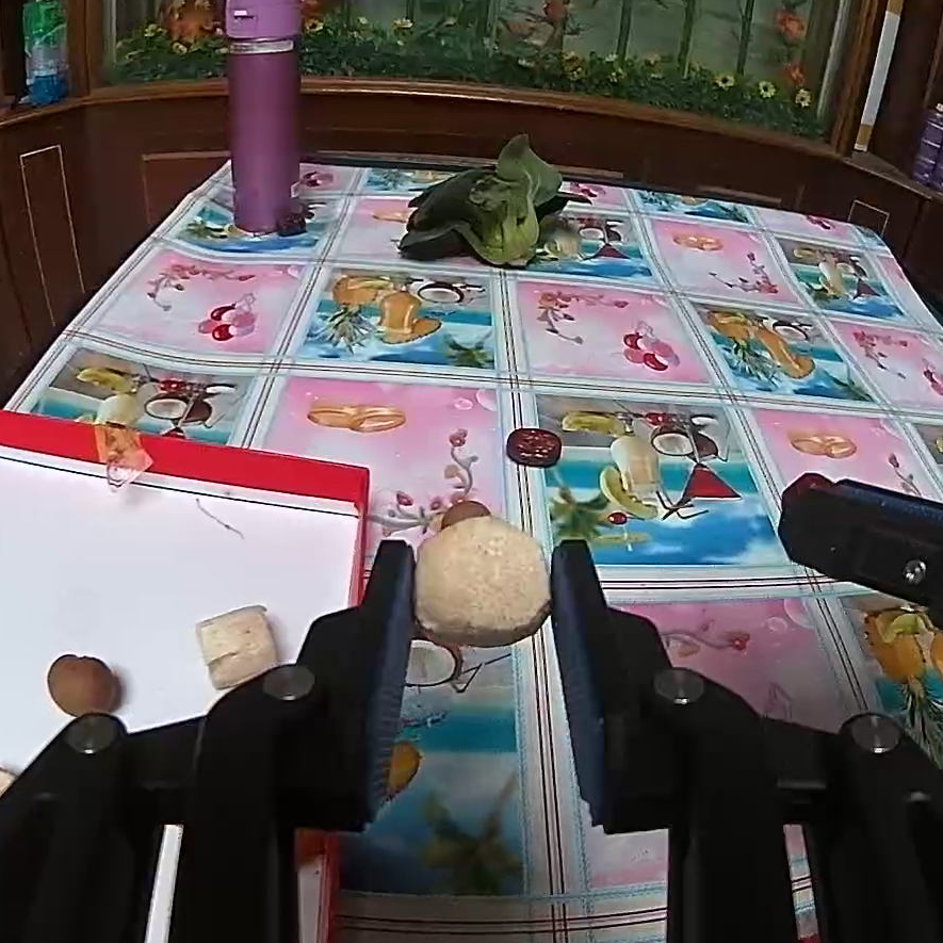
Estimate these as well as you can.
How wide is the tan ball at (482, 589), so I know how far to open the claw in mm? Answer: approx. 24mm
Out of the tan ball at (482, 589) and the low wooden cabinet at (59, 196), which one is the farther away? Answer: the low wooden cabinet
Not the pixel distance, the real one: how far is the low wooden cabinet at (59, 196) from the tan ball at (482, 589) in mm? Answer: approx. 1548mm
